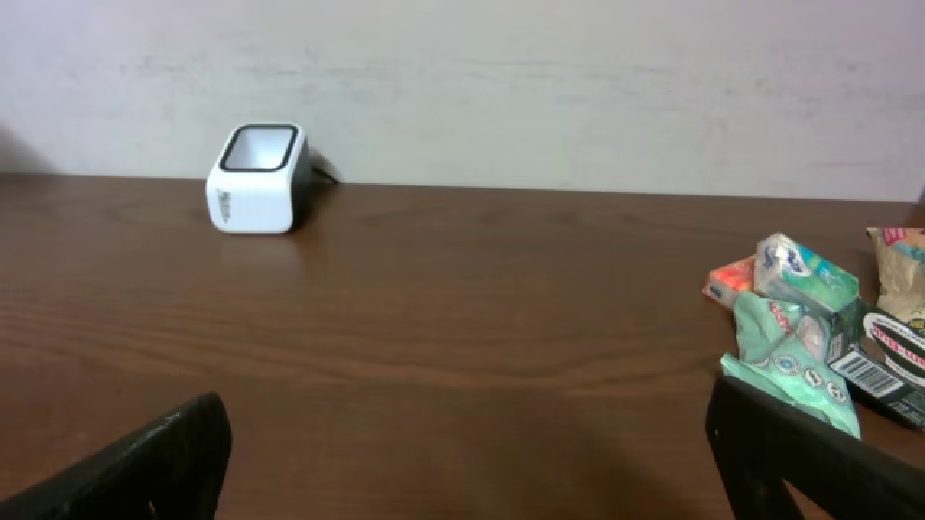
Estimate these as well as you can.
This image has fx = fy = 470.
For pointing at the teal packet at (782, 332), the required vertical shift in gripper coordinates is down.
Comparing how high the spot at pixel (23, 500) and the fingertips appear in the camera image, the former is lower.
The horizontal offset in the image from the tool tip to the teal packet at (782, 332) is 9 inches right.
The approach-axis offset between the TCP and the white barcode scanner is 15 inches.
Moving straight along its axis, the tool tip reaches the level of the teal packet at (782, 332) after 8 inches.
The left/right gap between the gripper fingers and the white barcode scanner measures 8 inches left.
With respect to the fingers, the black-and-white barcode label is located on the right.
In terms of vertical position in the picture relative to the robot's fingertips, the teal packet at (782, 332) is further up.
